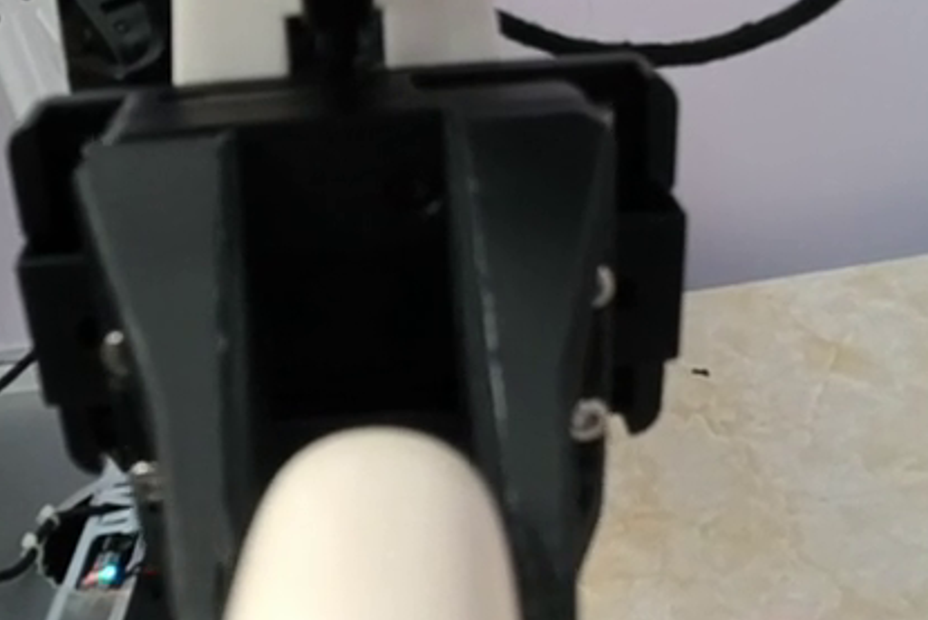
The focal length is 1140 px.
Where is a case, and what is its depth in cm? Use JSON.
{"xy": [363, 609], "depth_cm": 7.5}
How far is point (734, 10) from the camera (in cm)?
68.1
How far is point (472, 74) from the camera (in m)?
0.168
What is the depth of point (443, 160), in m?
0.150
